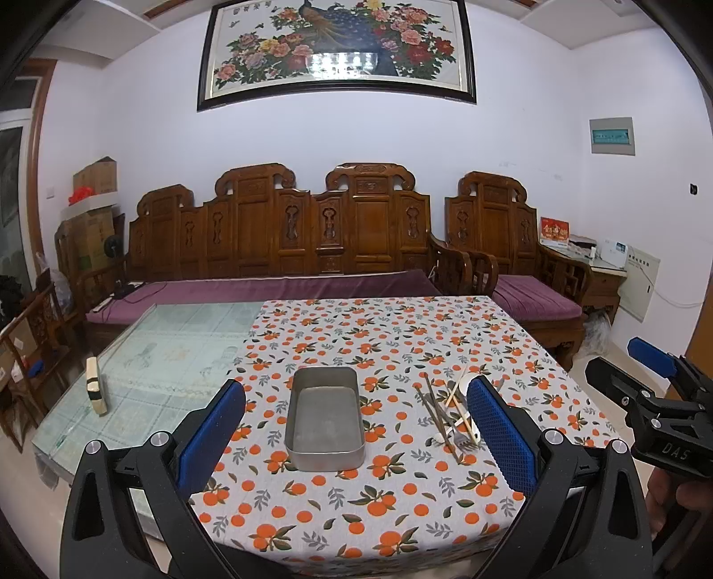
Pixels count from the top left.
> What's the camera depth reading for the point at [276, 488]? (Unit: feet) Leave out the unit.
1.1
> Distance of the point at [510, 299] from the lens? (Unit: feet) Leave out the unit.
3.8
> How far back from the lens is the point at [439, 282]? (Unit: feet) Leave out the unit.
4.5
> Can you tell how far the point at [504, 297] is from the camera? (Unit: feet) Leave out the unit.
3.8
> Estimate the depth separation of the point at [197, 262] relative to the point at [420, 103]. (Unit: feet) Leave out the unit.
0.7
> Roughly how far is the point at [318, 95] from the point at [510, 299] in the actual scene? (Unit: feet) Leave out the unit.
5.1
